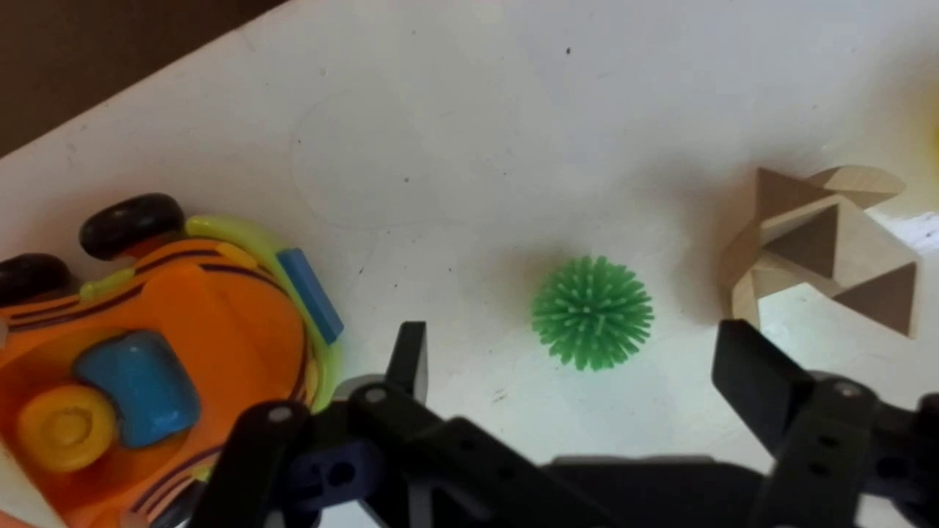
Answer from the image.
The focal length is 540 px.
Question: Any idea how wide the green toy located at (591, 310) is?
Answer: roughly 3.6 cm

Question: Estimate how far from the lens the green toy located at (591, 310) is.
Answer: roughly 17.4 cm

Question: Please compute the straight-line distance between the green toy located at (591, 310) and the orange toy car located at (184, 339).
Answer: roughly 11.7 cm

